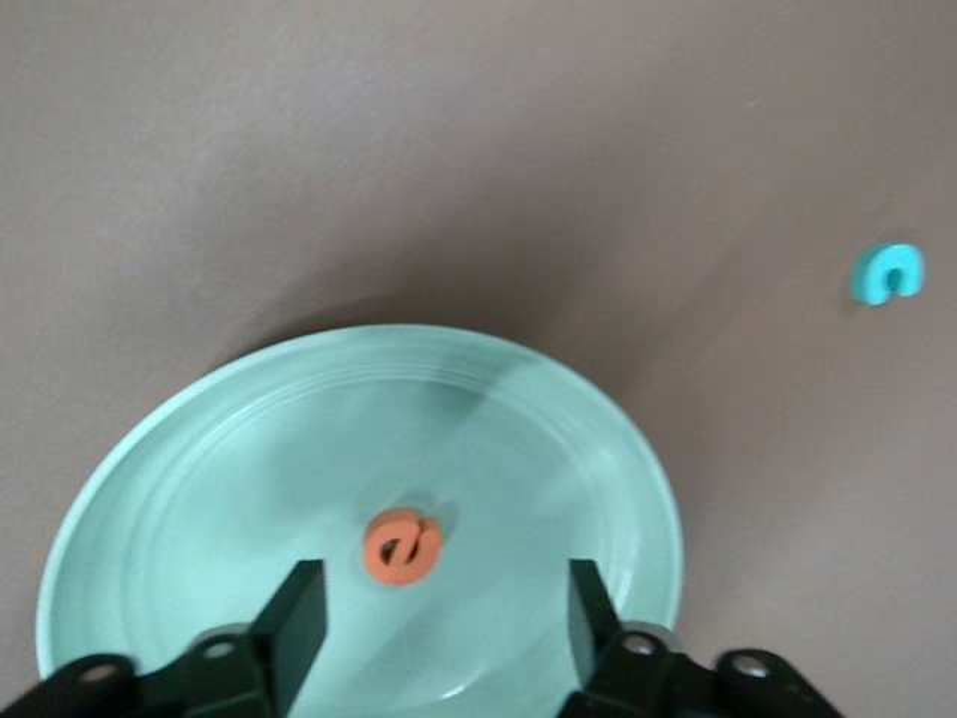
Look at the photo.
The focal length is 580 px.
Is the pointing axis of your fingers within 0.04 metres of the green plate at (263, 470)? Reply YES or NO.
NO
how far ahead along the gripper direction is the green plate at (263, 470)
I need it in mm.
18 millimetres or so.
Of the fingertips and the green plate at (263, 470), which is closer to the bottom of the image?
The fingertips are closer to the bottom edge than the green plate at (263, 470).
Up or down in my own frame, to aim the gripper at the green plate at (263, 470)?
You'd move up.
